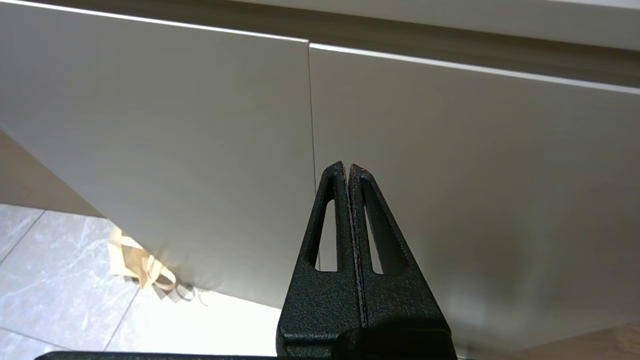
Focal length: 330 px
1. Not the pixel distance, the real one: how far is the surface at (173, 250) from the cabinet doors seen at (200, 150)? (Unit: metres) Round it. Reply in plain English.
The direct distance between the surface at (173, 250) and the cabinet doors seen at (200, 150) works out to 0.51 m.
2. how far apart the surface at (157, 324) and the surface at (61, 223)
(Unit: metres) Round it. Reply in plain English.
The surface at (157, 324) and the surface at (61, 223) are 0.59 m apart.
3. What's the depth of the surface at (173, 250) in this frame? (Unit: metres) Round it. Reply in plain English.
The distance from the camera to the surface at (173, 250) is 0.82 m.
4. Which one is closer up, the surface at (47, 252) or the cabinet doors seen at (200, 150)? Reply in plain English.
In the comparison between the surface at (47, 252) and the cabinet doors seen at (200, 150), the closer to the camera is the cabinet doors seen at (200, 150).
5. Tell me which of the surface at (261, 205) and the surface at (178, 204) is more distant from the lens. Reply in plain English.
Measured from the camera, the farther of the surface at (261, 205) and the surface at (178, 204) is the surface at (178, 204).
